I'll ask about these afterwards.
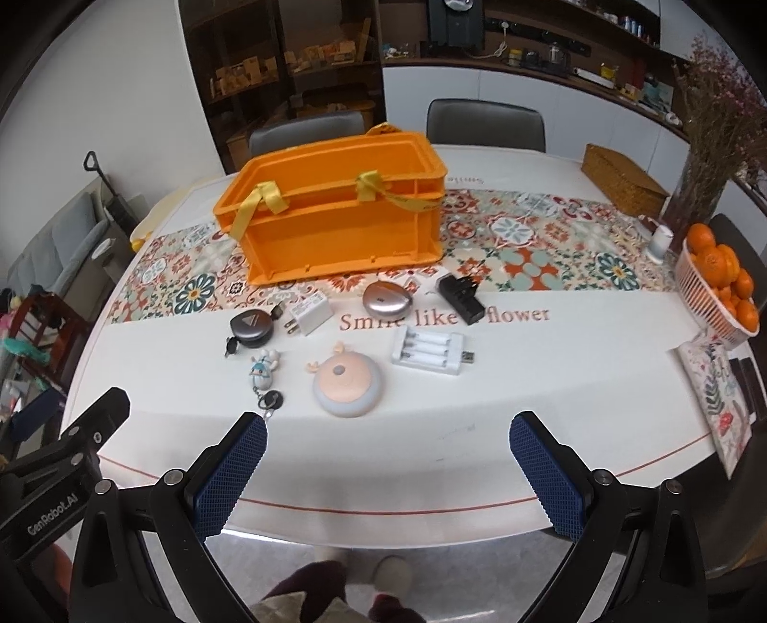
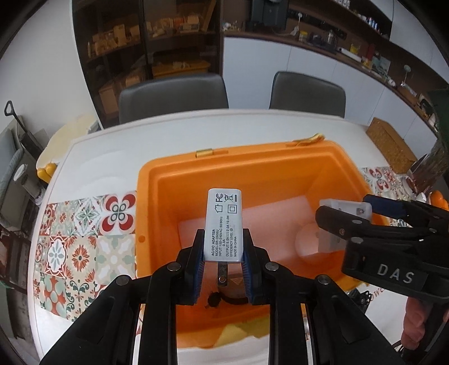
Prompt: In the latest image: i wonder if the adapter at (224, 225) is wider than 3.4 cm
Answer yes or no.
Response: no

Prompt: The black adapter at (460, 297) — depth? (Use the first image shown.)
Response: ~35.0 cm

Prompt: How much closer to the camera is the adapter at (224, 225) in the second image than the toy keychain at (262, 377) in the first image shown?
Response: 20.8 cm

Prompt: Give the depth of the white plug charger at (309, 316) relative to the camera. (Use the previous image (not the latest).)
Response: ~34.5 cm

